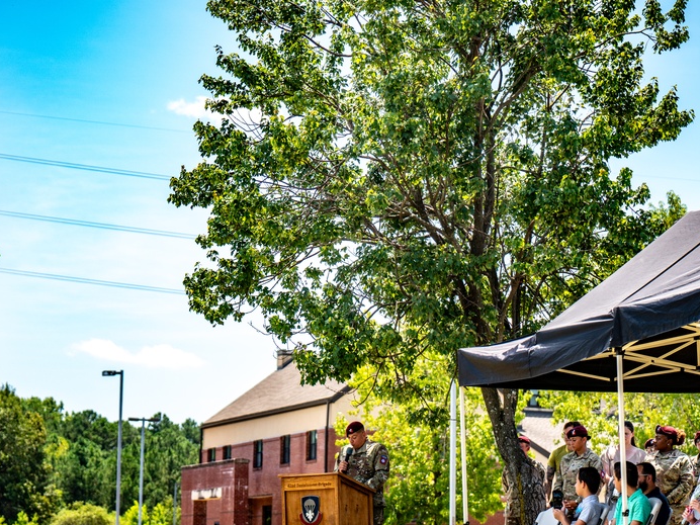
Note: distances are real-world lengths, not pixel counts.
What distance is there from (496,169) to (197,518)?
152ft

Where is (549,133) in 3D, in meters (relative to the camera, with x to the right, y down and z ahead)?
(3.26, -2.11, 17.28)

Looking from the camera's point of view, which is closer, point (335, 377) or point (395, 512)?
point (335, 377)

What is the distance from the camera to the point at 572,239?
16.5m

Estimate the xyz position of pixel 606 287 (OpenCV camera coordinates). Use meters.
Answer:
(2.90, 0.29, 11.91)

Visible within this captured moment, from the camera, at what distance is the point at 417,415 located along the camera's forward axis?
1924 cm

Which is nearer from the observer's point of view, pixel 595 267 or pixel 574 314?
pixel 574 314

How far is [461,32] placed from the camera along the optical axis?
17.1 m

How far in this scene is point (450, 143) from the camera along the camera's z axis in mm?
17061

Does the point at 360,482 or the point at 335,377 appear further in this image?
the point at 335,377

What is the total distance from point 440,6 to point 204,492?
45582 millimetres

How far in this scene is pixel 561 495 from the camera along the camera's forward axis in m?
13.2

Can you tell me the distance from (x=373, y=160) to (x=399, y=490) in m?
24.4

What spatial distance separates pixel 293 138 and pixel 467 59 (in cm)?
325

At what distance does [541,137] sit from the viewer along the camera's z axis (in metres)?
17.7

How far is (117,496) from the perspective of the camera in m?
50.8

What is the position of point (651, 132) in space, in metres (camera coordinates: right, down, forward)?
(5.05, -2.18, 17.71)

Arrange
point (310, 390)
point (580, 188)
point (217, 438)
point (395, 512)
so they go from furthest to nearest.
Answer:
point (217, 438) → point (310, 390) → point (395, 512) → point (580, 188)

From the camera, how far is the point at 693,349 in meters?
12.9

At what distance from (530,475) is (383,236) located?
4649 mm

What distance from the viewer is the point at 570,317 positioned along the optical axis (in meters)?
11.3

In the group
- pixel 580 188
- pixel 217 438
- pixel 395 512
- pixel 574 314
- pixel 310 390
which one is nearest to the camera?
pixel 574 314

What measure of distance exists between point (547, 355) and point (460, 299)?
7.02 metres
